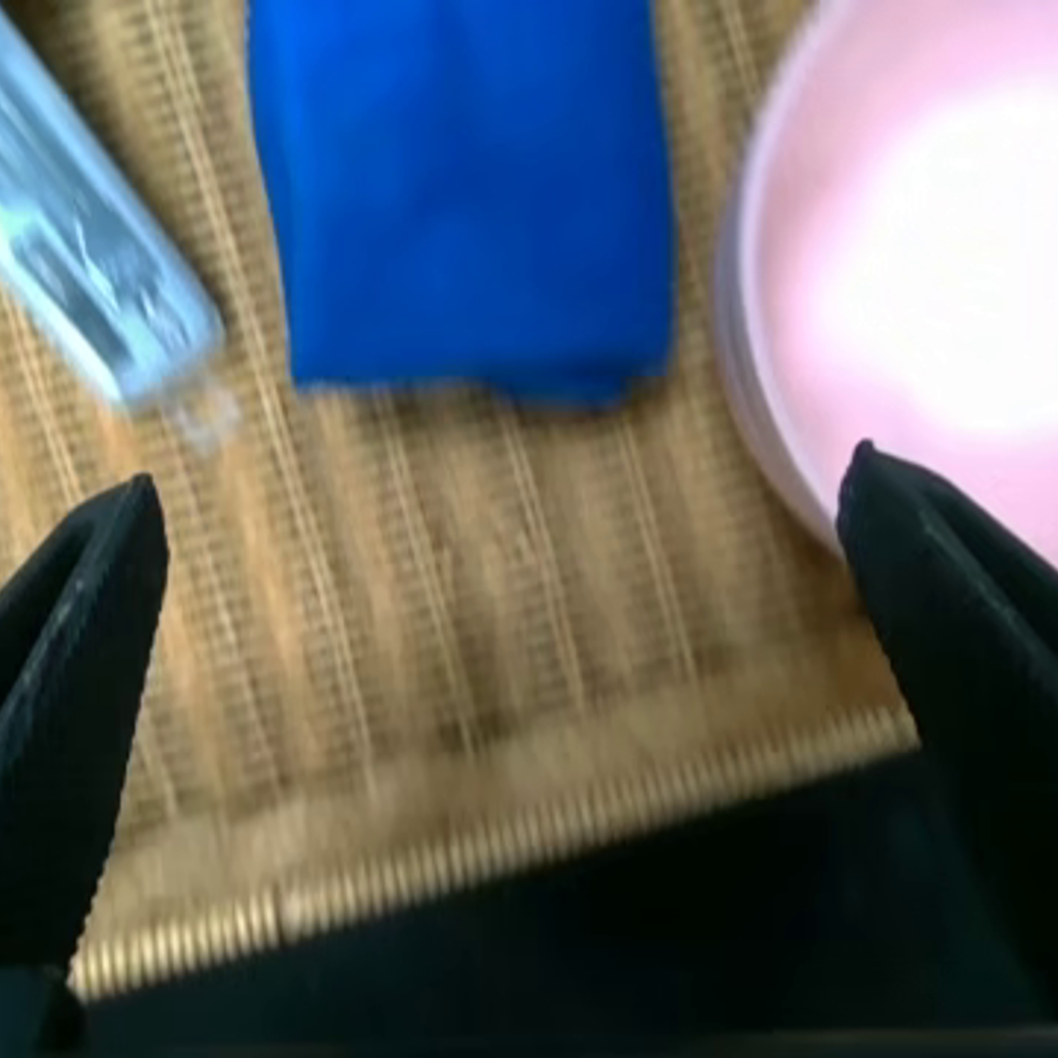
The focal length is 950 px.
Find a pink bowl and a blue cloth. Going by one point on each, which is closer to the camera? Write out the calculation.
Pink bowl: at (1053, 254), depth ≈ 23.1 cm
Blue cloth: at (459, 130), depth ≈ 20.3 cm
Comparison: 20.3 < 23.1
Closer: blue cloth
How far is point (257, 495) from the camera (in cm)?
24.6
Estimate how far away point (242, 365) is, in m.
0.245
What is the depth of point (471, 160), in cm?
20.4
